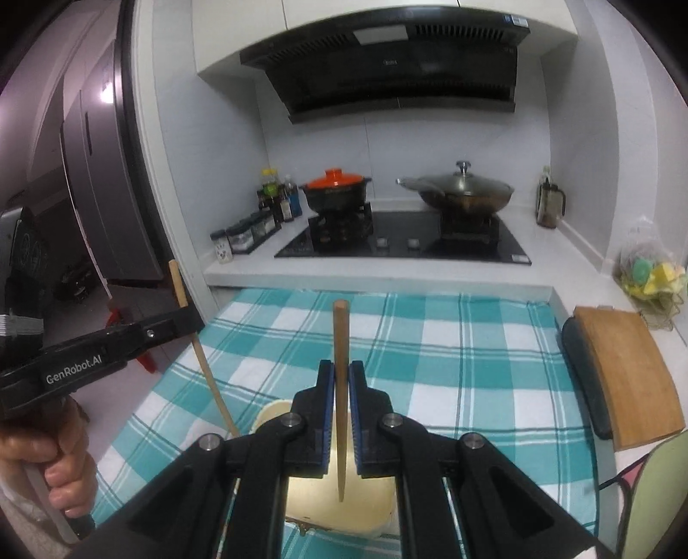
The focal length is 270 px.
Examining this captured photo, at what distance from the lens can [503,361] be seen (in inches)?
15.91

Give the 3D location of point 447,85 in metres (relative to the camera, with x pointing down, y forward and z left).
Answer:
(-0.716, 0.620, -0.363)

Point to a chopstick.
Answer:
[340, 396]

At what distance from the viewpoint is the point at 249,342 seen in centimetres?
56.4

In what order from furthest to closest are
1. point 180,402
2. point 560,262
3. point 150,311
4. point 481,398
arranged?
point 150,311 → point 560,262 → point 180,402 → point 481,398

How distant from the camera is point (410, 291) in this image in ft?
1.983

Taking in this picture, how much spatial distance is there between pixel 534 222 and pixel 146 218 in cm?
135.9

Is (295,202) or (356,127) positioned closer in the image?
(356,127)

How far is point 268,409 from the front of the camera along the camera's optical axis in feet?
0.900

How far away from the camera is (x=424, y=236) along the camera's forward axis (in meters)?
0.757

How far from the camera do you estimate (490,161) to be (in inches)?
31.98

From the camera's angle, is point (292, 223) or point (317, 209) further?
point (292, 223)

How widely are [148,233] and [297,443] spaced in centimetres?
89.6

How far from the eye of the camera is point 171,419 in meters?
0.393

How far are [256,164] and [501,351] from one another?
111.0 cm

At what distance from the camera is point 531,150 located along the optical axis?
2.332 ft

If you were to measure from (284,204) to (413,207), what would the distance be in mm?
546

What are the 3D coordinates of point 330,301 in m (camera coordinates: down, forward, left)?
(0.010, 0.644, 0.024)
